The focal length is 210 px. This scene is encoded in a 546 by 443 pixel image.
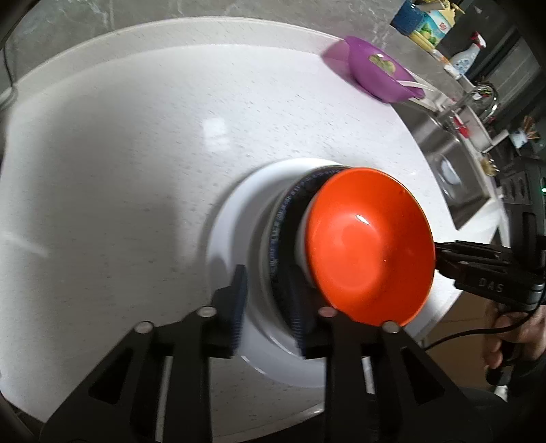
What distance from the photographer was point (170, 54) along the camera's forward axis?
0.262m

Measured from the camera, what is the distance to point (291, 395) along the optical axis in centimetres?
18.2

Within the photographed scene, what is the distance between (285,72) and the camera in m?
0.327

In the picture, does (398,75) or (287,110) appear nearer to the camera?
(287,110)

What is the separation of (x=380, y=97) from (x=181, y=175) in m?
0.462

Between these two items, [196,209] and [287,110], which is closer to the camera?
[196,209]

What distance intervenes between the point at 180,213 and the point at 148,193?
0.048 meters

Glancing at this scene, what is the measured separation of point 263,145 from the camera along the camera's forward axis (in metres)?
0.276

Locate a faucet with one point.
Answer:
(453, 109)

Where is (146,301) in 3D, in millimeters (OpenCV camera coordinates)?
(-139, 91, 191)

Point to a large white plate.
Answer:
(235, 218)

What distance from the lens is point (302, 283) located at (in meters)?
0.103

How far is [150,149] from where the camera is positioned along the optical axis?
227mm

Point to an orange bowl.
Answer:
(369, 245)

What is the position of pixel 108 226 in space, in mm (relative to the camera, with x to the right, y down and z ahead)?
(-192, 8, 193)

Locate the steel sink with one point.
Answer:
(454, 164)

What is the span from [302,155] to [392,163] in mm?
210

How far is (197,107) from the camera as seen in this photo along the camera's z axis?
10.16 inches

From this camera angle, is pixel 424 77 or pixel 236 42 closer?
pixel 236 42

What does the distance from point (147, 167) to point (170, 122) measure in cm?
7.2

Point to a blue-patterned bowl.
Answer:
(290, 204)

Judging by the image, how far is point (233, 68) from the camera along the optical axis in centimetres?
29.3
